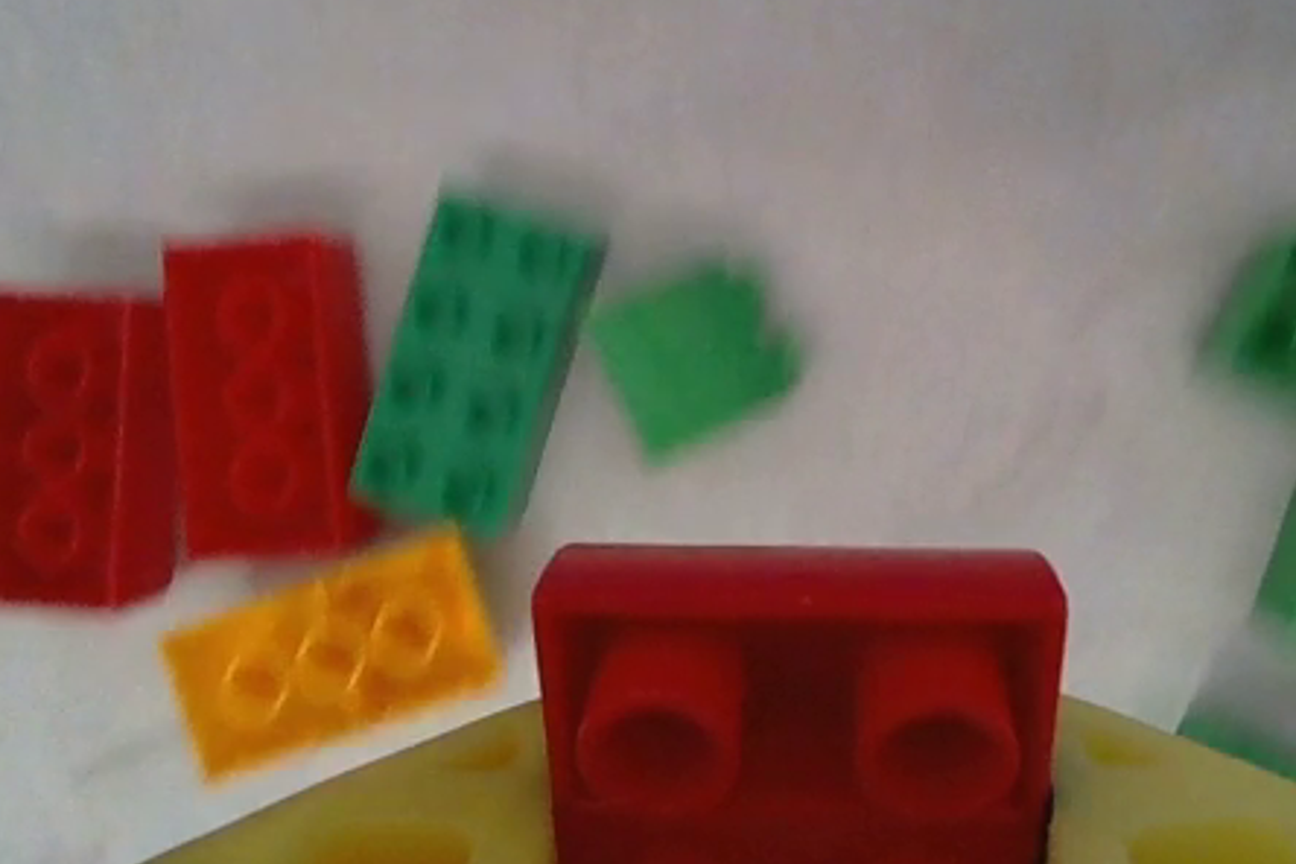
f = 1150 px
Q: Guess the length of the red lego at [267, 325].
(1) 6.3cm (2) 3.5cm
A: 1
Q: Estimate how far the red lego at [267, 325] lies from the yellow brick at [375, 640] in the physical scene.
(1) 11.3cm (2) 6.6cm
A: 2
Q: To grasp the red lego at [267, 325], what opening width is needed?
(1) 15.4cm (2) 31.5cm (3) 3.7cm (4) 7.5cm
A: 3
